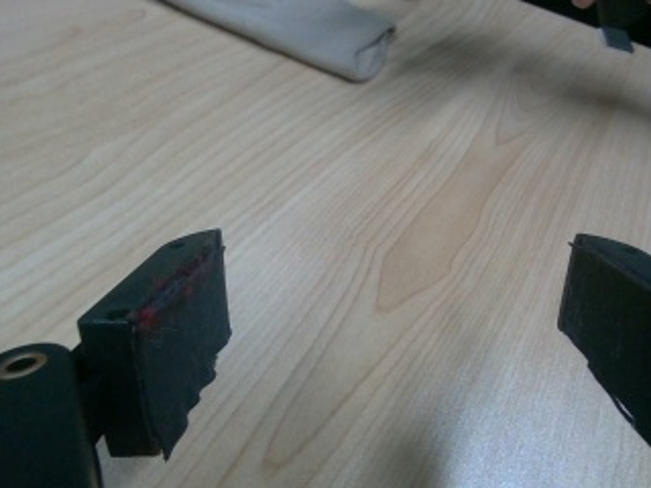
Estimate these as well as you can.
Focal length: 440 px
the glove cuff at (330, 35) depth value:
26.9 centimetres
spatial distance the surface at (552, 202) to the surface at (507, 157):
3.4 centimetres
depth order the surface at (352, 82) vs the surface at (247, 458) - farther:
The surface at (352, 82)
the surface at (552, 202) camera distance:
19.7 centimetres
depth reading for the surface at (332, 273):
15.5 centimetres
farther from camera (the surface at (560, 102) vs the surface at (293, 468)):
The surface at (560, 102)
